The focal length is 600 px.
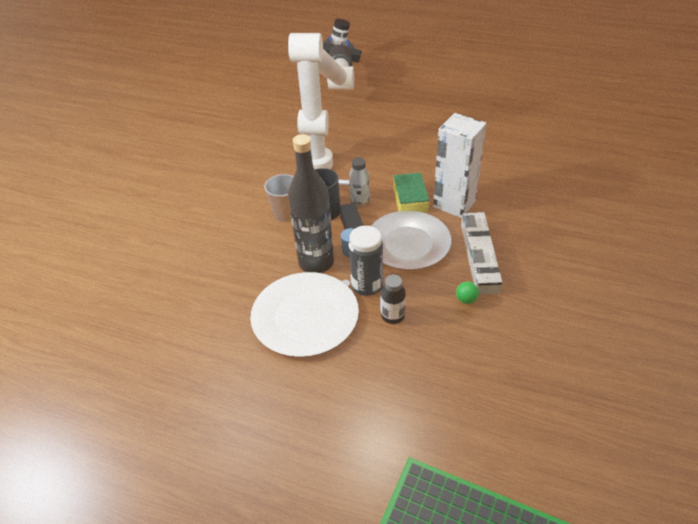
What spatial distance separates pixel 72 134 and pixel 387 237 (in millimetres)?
951

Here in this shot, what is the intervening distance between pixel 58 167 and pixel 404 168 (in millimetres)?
879

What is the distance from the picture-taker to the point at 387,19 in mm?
2057

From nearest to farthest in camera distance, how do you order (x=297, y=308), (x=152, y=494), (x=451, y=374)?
(x=152, y=494)
(x=451, y=374)
(x=297, y=308)

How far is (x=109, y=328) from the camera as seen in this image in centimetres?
116.0

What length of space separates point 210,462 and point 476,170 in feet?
2.58

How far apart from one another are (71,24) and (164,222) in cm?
121.6

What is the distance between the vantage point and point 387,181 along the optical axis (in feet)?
4.72

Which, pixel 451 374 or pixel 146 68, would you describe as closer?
pixel 451 374

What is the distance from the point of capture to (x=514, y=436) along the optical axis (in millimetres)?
967

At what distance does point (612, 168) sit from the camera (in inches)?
56.48

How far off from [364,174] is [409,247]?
19.1 cm

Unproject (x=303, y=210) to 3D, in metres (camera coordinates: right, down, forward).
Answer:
(-0.085, -0.096, 1.115)

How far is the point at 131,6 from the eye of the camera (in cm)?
223.1

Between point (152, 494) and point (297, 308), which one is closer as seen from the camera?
point (152, 494)

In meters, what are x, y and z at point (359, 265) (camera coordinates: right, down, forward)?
(0.020, 0.006, 1.123)

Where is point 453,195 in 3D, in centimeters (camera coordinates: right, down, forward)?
(22.6, -14.5, 130.8)

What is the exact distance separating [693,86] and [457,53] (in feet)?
2.19

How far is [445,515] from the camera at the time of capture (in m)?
0.87

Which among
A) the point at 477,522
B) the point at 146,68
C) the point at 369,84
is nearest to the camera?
the point at 477,522

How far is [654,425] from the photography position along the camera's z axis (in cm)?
96.9

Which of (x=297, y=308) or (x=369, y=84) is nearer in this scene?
(x=297, y=308)

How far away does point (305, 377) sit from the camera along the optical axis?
1063 mm
